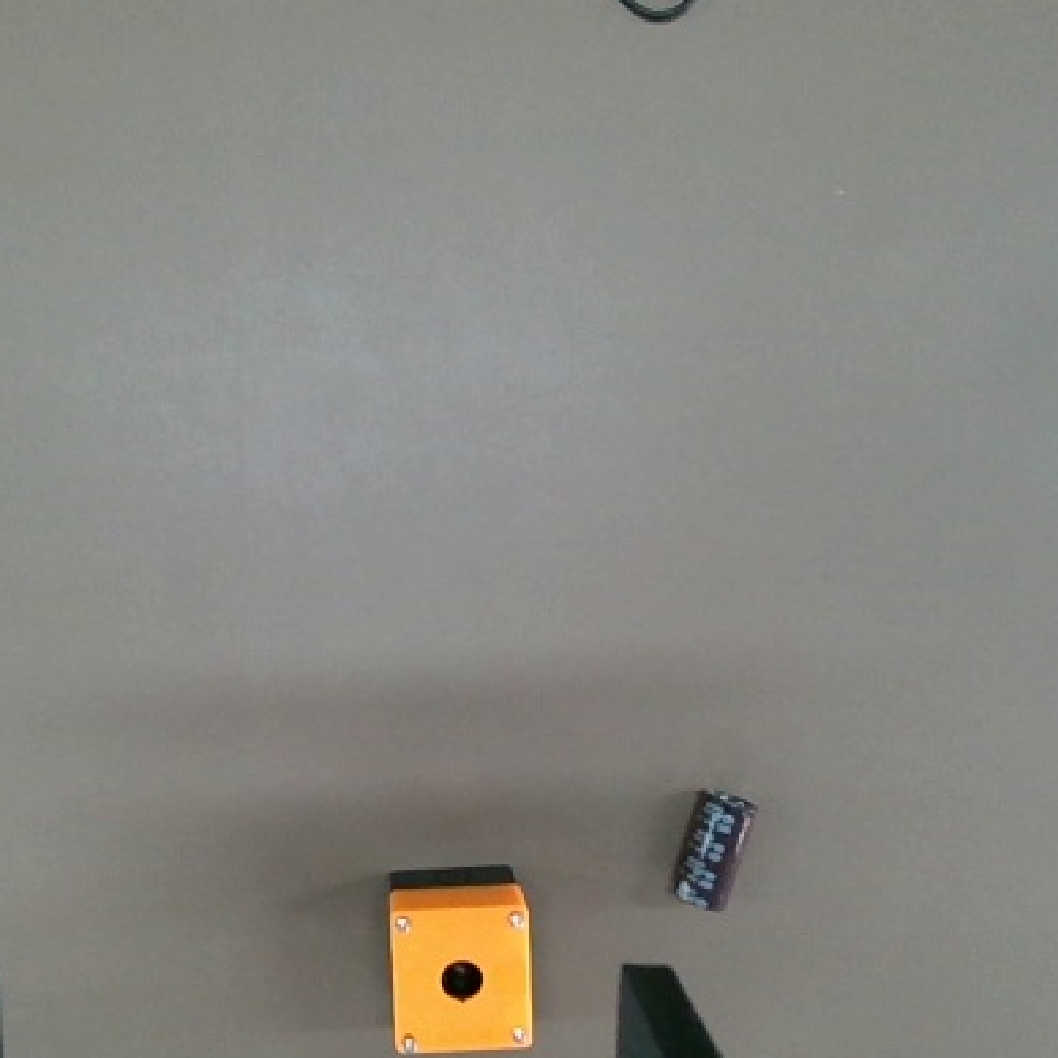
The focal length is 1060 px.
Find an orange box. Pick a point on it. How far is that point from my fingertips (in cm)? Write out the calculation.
Where the fingertips would meet: at (319, 991), depth ≈ 16.4 cm
Orange box: at (456, 917), depth ≈ 54.8 cm
Forward = object depth − fingertip depth = 54.8 − 16.4 = 38.4 cm
Right of the fingertips ≈ 4.6 cm
Down from the fingertips ≈ 10.2 cm
Total distance = √(forward² + right² + down²) = √(38.4² + 4.6² + 10.2²) = 40.0 cm
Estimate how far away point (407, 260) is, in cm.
57.2
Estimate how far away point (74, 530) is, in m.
0.584
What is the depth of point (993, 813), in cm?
60.7
